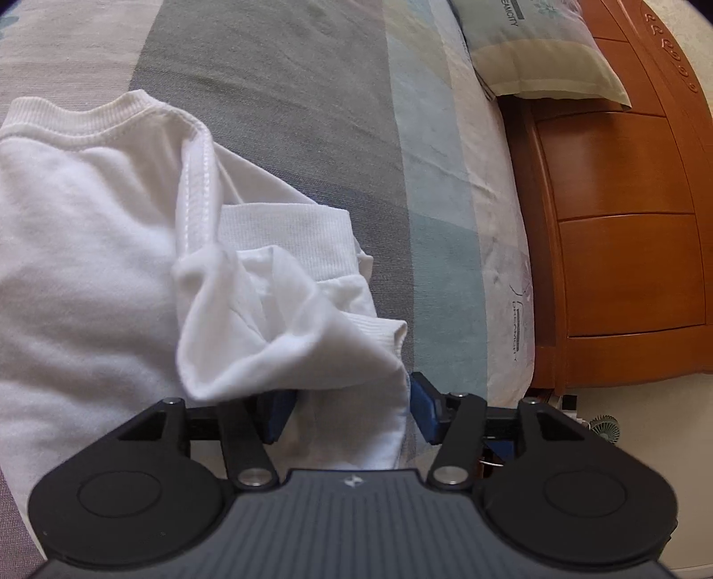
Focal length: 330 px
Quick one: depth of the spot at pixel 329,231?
I'd say 16.0 cm.
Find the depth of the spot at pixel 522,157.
Somewhere near 63.4 cm.
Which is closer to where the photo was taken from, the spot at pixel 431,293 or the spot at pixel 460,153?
The nearer one is the spot at pixel 431,293.
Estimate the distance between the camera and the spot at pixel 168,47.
Somewhere near 12.6 cm.
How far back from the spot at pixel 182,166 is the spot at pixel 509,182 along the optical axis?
Around 45.7 cm, I think.
